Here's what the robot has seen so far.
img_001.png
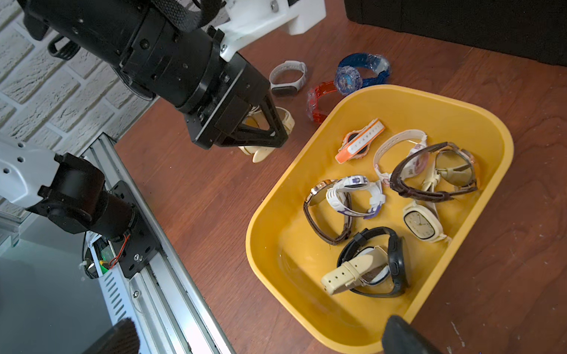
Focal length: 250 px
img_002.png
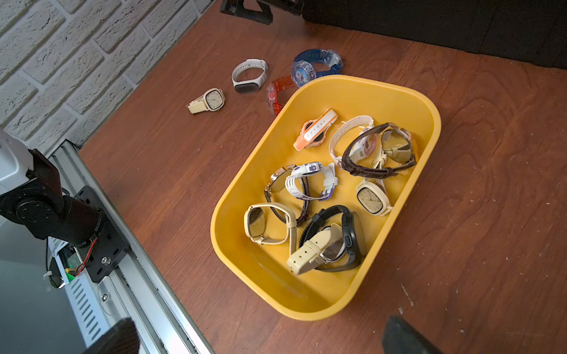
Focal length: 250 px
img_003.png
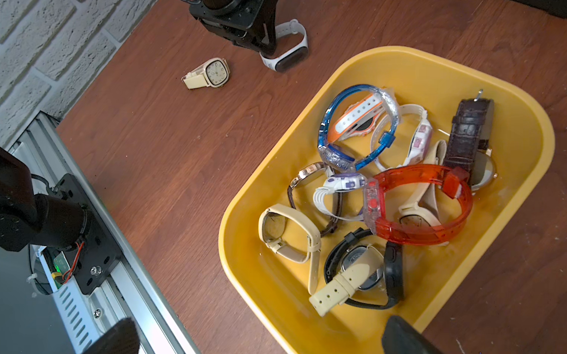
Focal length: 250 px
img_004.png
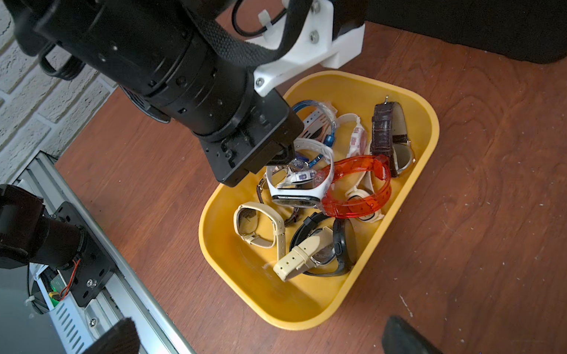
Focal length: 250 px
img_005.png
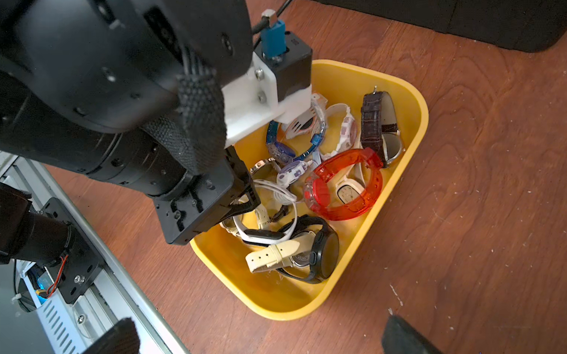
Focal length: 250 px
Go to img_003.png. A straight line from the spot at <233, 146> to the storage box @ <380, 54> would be 19.0 cm long.
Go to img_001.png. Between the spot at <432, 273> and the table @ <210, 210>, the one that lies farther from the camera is the table @ <210, 210>.
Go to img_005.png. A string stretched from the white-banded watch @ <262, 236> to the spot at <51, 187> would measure 44.8 cm.
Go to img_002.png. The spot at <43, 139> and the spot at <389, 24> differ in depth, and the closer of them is the spot at <389, 24>.
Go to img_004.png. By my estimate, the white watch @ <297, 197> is 26.7 cm from the camera.
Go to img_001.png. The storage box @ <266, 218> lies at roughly 28.3 cm from the camera.
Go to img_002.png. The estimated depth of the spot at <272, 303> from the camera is 21.2 cm.
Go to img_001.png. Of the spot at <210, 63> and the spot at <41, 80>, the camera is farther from the spot at <41, 80>.
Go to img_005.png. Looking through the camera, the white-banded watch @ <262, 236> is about 25.2 cm away.
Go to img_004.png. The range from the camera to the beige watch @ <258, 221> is 31.5 cm.
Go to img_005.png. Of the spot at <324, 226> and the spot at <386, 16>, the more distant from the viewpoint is the spot at <386, 16>.
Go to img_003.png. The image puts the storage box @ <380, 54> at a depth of 23.6 cm.
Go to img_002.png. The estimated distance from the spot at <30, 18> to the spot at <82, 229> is 41.8 cm.
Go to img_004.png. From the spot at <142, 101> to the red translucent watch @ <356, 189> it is 20.6 cm.
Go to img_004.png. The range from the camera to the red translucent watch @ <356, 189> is 26.5 cm.
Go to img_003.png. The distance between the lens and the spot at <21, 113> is 46.3 cm.
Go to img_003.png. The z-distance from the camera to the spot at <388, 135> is 23.3 cm.
